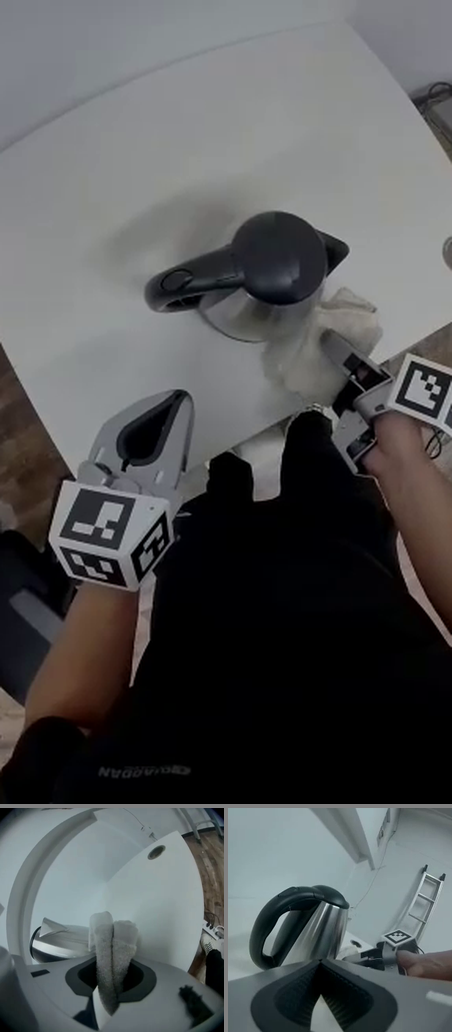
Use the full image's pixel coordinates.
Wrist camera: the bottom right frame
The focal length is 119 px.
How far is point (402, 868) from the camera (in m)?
1.740
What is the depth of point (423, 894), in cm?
161.2
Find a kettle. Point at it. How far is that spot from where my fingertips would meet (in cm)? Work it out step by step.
Where the fingertips would meet: pixel (331, 958), depth ≈ 11.0 cm
Kettle: pixel (303, 927), depth ≈ 20.5 cm
Forward = object depth - fingertip depth = 20.5 - 11.0 = 9.5 cm
Right of the fingertips ≈ -4.2 cm
Down from the fingertips ≈ -1.2 cm
Distance = √(forward² + right² + down²) = √(9.5² + (-4.2)² + (-1.2)²) = 10.5 cm
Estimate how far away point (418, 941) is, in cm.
157.1
